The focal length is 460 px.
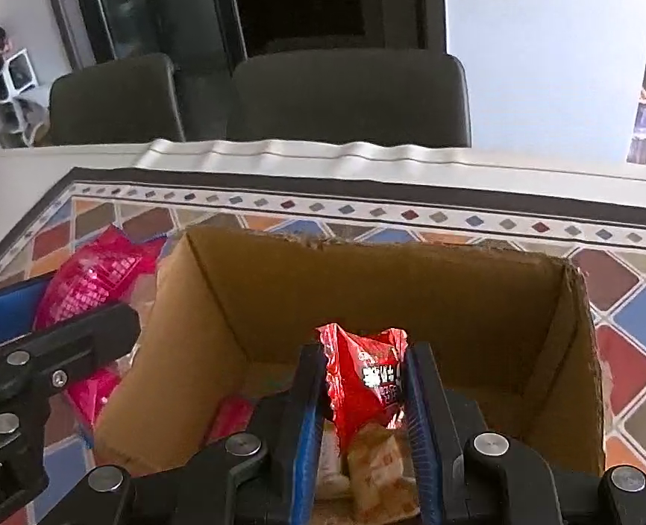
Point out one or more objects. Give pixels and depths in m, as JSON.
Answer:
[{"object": "small red packet", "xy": [367, 376], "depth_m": 0.107}]

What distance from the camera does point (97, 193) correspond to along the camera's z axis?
2.116 feet

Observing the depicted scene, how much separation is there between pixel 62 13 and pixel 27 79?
41.4 centimetres

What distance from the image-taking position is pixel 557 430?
20.7 cm

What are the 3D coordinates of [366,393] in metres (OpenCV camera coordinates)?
(0.010, 0.031, 0.106)

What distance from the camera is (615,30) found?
94.4cm

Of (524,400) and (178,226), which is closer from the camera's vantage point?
(524,400)

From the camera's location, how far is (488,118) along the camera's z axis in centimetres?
126.7

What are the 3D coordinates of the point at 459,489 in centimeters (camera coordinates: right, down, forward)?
(2.3, 4.0, 7.0)

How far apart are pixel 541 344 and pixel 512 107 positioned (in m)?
1.164

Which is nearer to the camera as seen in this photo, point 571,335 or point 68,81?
point 571,335

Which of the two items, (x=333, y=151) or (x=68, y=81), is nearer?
(x=333, y=151)

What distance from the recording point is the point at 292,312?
0.301m

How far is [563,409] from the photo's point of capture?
204 mm

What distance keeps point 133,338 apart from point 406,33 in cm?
144.7

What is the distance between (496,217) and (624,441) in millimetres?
273

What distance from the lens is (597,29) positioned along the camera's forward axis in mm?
962

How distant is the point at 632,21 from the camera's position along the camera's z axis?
904 mm
